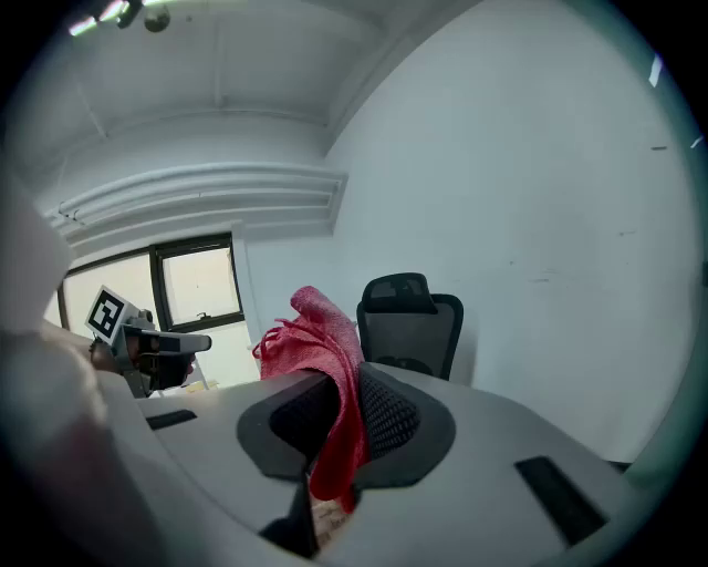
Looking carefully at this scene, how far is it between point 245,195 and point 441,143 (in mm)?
1588

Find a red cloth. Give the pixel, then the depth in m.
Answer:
(321,343), 0.112 m

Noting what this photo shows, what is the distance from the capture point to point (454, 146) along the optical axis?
64.0cm

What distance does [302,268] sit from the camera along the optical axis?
1690mm

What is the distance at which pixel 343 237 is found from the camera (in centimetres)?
164.5

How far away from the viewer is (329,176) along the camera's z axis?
1371 mm

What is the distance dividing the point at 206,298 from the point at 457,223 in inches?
85.81

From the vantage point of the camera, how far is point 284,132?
142.7 cm

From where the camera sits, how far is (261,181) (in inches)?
47.45

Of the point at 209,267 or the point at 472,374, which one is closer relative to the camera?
the point at 472,374

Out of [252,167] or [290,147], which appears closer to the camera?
[252,167]

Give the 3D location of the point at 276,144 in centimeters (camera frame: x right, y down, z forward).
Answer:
(-82.3, -144.6, 138.8)

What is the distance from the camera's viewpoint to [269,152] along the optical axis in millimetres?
1361

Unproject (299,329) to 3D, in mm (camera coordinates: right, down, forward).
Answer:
(-41, 36, 119)

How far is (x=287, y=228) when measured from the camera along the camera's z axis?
64.02 inches

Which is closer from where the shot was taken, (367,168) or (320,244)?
(367,168)

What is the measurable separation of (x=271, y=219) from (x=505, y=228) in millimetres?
1821

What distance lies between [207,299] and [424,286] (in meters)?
1.938
